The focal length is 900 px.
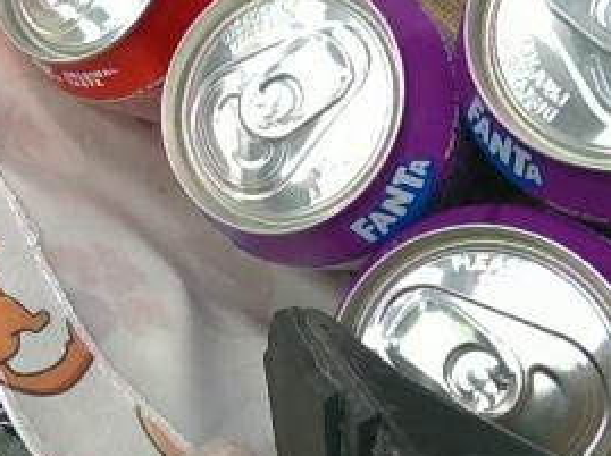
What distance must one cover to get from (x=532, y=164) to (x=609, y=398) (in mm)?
41

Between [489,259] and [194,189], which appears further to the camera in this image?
[194,189]

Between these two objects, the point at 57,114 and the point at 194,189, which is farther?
the point at 57,114

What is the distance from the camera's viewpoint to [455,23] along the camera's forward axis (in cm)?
28.4

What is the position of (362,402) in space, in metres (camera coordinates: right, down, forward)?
(0.006, 0.019, 0.100)

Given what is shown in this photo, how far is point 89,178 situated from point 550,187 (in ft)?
0.39

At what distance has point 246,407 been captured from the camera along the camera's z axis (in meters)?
0.21

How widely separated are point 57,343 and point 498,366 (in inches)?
3.50

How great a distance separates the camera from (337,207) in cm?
17.4

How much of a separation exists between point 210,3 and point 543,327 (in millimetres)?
94

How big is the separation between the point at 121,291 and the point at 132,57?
5.5 centimetres

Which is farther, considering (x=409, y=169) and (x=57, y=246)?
(x=57, y=246)

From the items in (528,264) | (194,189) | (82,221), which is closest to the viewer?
(528,264)

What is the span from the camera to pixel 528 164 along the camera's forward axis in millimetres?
163

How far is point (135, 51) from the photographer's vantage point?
7.96 inches

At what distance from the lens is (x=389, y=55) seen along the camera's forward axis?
0.17 metres

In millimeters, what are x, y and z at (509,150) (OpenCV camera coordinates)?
(35, -14, 165)

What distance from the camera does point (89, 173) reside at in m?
0.23

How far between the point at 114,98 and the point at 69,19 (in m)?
0.02

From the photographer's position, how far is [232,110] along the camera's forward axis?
0.612 ft

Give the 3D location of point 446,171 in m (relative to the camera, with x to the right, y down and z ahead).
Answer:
(0.027, -0.011, 0.181)

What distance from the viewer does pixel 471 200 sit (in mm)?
191

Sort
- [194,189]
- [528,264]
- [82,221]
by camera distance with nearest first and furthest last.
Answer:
[528,264], [194,189], [82,221]
